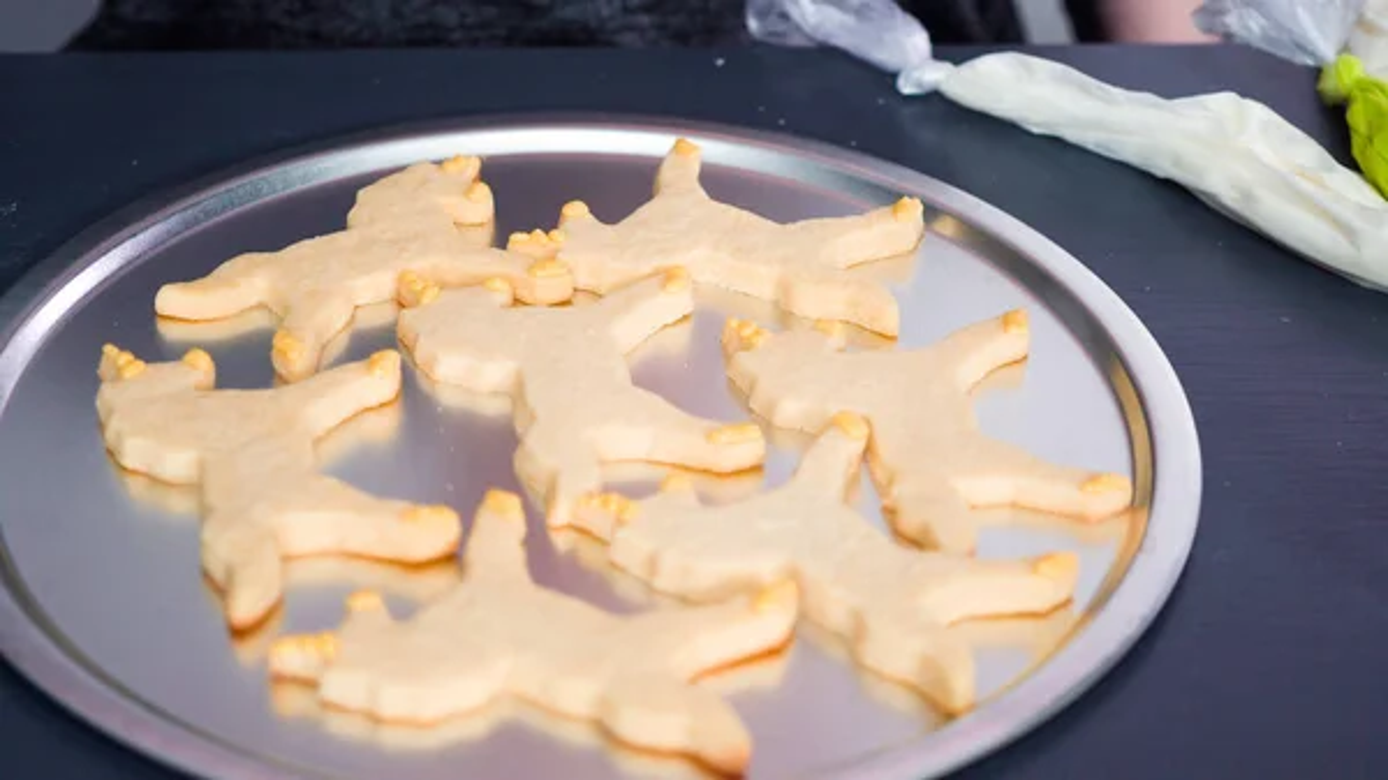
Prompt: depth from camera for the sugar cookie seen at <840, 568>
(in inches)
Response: 25.0 in

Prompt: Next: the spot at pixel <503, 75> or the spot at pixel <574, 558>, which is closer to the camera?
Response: the spot at pixel <574, 558>

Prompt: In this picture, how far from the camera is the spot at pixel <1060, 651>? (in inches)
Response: 24.7 in

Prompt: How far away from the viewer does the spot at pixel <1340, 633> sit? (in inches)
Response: 25.2 in

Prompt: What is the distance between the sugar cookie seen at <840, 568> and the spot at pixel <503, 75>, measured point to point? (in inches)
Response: 10.7 in

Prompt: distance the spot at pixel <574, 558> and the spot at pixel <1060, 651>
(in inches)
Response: 4.5 in

